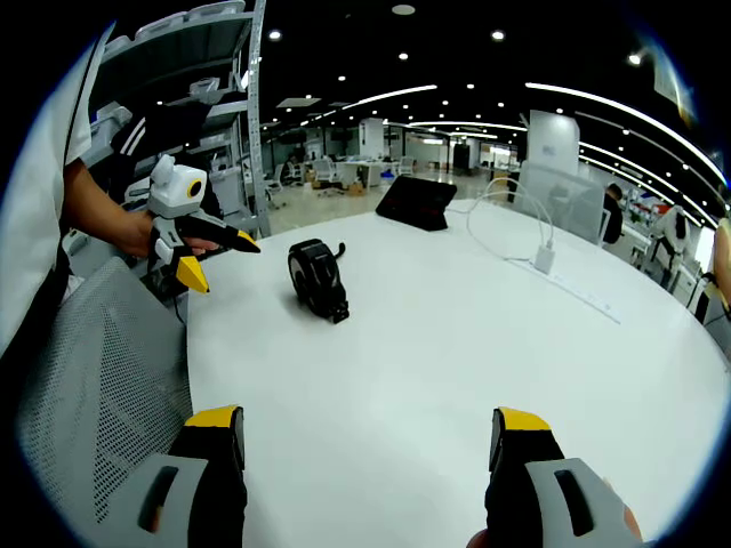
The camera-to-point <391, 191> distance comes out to 70.0 cm.
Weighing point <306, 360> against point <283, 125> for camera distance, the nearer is point <306, 360>.
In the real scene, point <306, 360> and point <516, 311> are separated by 28.8 cm, point to point.
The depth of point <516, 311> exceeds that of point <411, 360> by 6.1 cm.
